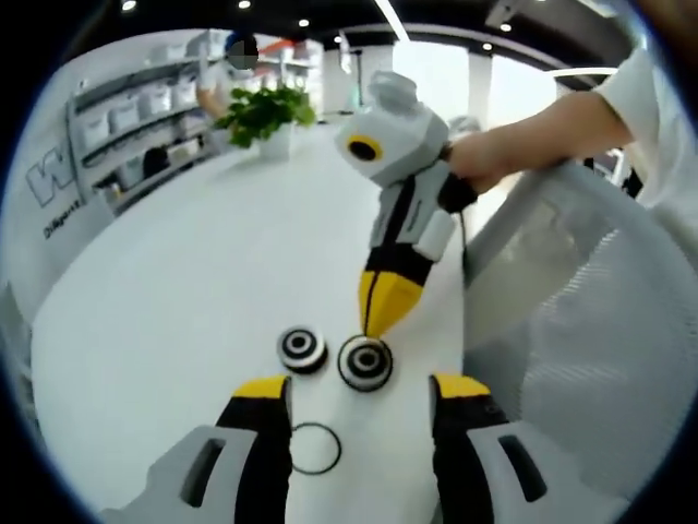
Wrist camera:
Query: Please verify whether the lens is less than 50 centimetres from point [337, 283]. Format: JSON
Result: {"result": true}
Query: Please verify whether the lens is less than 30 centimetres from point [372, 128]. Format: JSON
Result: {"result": true}
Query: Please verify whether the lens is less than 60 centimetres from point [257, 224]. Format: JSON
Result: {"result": true}
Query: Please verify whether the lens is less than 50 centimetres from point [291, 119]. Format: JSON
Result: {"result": false}
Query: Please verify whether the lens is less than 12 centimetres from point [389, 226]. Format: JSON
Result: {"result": false}
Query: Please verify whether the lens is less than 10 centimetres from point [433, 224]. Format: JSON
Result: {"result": false}
